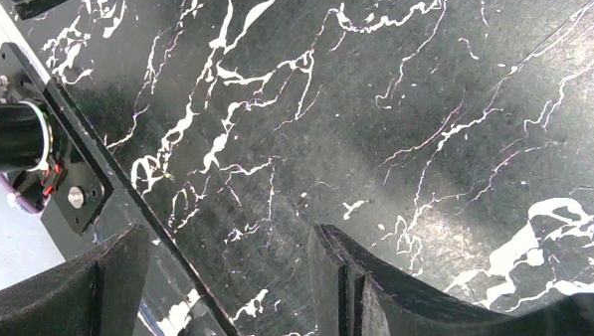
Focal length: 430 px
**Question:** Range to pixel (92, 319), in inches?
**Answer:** Roughly 3.6 inches.

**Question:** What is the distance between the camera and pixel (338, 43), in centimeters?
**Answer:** Roughly 24.6 centimeters.

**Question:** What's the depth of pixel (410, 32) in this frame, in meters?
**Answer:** Roughly 0.228 meters.

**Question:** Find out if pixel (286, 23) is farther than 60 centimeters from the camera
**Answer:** No.

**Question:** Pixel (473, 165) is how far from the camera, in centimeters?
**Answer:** Roughly 22.3 centimeters.

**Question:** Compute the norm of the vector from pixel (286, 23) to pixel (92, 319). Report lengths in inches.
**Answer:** Roughly 8.3 inches.

